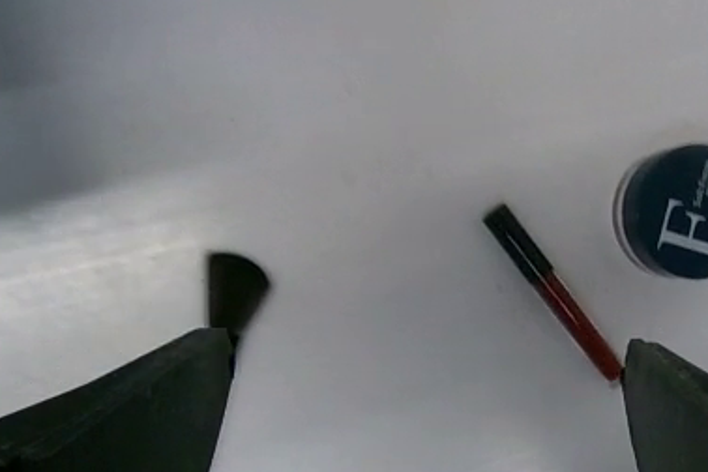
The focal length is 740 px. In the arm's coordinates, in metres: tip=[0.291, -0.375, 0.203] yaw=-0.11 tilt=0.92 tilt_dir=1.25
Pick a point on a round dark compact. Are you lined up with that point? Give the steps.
Round dark compact: at (686, 206)
Where the gripper would land if it went straight down: (331, 311)
Gap right in the picture ~ 0.158 m
Gap up in the picture ~ 0.049 m
Picture right, in the arm's axes = (cos(yaw), sin(yaw)) = (cos(-0.11), sin(-0.11)) = (0.994, -0.110)
Picture up, in the arm's axes = (-sin(yaw), cos(yaw)) = (0.110, 0.994)
Move = gap right * picture right + gap up * picture up = 0.158 * (0.994, -0.110) + 0.049 * (0.110, 0.994) = (0.162, 0.031) m
Target = tip + move = (0.291, -0.375) + (0.162, 0.031) = (0.453, -0.344) m
Length of the move = sqrt(0.162**2 + 0.031**2) = 0.165 m
Lined up (within 0.02 m)? 0.165 >= 0.02, so no
